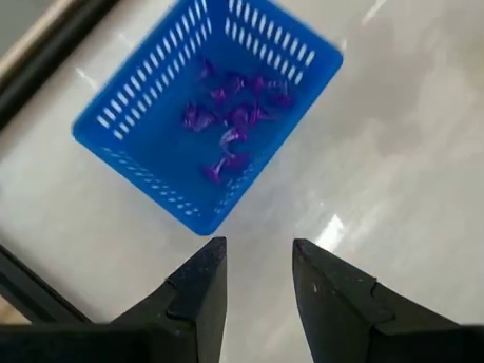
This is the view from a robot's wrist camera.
By how much, and which way, is the blue basket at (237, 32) off to the side of the gripper?
0.2 inches to the left.
remaining gripper advance to the blue basket?
~7.7 inches.
Compute the up-down displacement of the blue basket from the gripper's pointing axis in the end effector's frame.
3.3 inches up.
